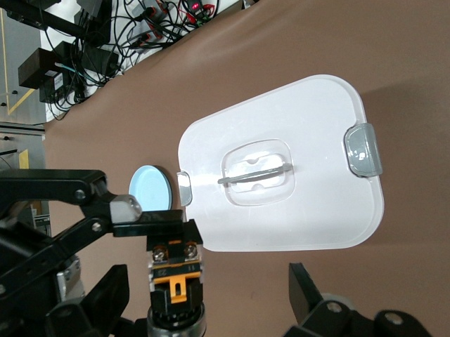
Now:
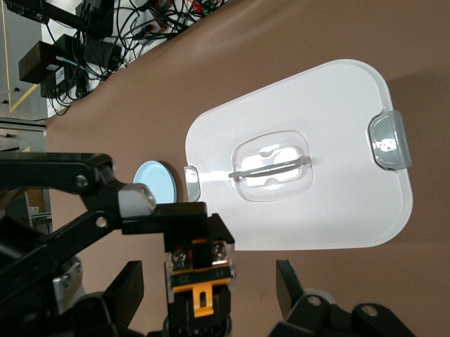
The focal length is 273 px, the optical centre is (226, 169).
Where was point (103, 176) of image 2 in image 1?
[97, 190]
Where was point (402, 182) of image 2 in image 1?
[374, 188]
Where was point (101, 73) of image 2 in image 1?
[99, 79]
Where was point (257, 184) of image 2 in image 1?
[245, 189]
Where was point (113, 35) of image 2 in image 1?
[111, 43]
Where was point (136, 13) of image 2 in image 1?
[132, 23]
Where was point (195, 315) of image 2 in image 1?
[172, 302]
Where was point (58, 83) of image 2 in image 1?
[56, 88]
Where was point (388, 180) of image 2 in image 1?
[361, 187]
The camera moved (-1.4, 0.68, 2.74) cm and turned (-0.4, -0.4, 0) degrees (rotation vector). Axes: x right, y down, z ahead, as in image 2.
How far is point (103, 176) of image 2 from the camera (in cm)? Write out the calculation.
Match in image 1: (97, 190)
Lens distortion: small
With the camera's turn undone = (97, 190) rotated by (0.4, 0.4, 0) degrees = (99, 188)
Parallax in y = 188 - 176 = 12 px
Pixels from centre = 188 - 169 = 19 px
Depth = (focal length × move down - pixels from centre × move ahead) / parallax = (273 × 0.68 - 19 × 2.74) / 12 = (185.64 - 52.06) / 12 = 133.58 / 12 = 11.1 cm
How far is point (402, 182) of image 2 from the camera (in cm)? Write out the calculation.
Match in image 1: (374, 188)
Lens distortion: small
With the camera's turn undone = (374, 188) rotated by (0.4, 0.4, 0) degrees = (376, 186)
Parallax in x = 376 - 402 = -26 px
Pixels from centre = 376 - 226 = 150 px
Depth = (focal length × move right - pixels from centre × move ahead) / parallax = (273 × (-1.4) - 150 × 2.74) / (-26) = (-382.2 - 411) / (-26) = -793.2 / (-26) = 30.5 cm
